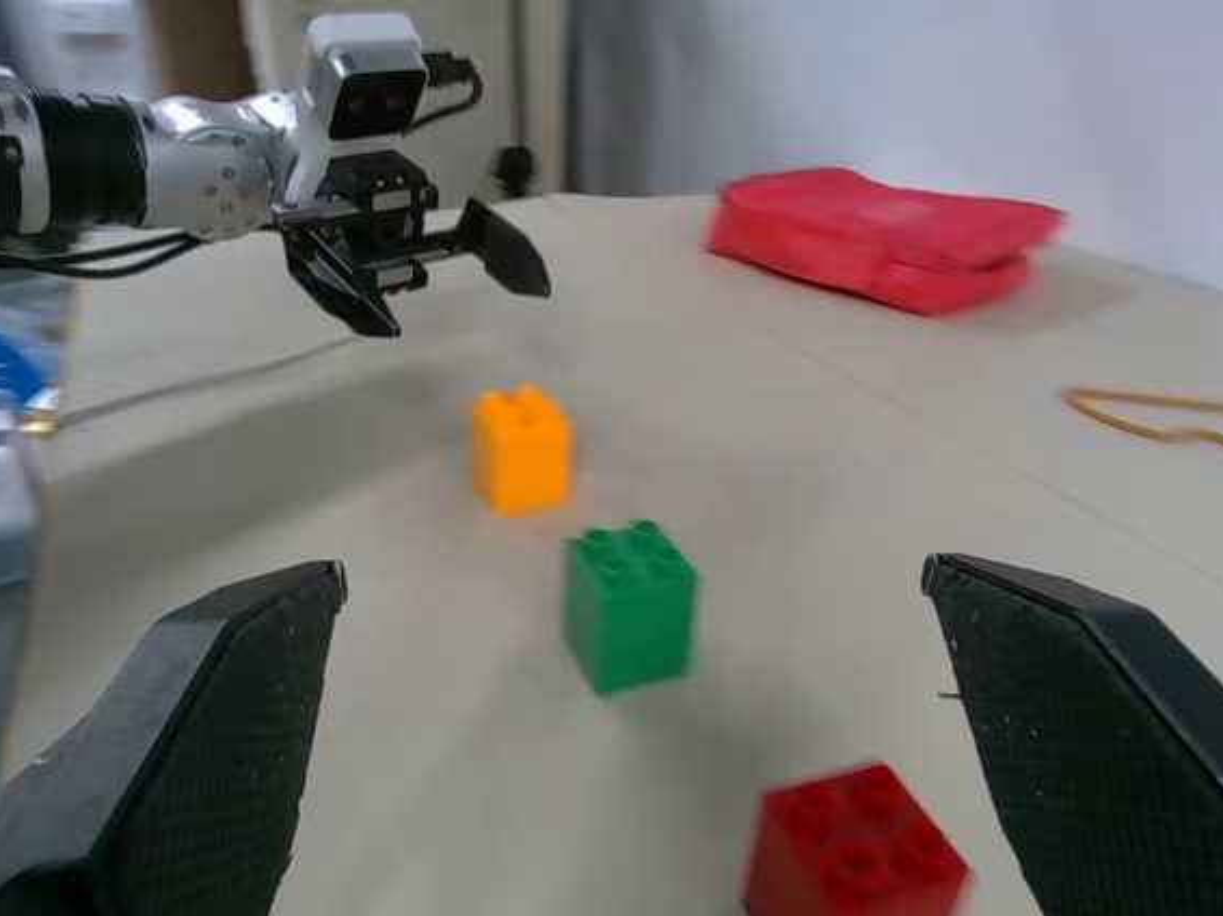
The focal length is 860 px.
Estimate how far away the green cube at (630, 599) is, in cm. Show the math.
Physical size ≈ 4.7 cm
Opposite edges: (630, 528), (630, 688)
Size in the image = 688 - 528 = 160 px
Depth = focal length * physical size / size in the image = 860 * 4.7 / 160 = 25.3 cm
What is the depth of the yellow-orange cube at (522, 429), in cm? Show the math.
Physical size ≈ 5.1 cm
Opposite edges: (522, 385), (522, 510)
Size in the image = 510 - 385 = 125 px
Depth = focal length * physical size / size in the image = 860 * 5.1 / 125 = 35.1 cm
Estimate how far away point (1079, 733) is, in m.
0.073
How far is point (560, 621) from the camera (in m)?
0.280
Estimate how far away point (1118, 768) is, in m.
0.068
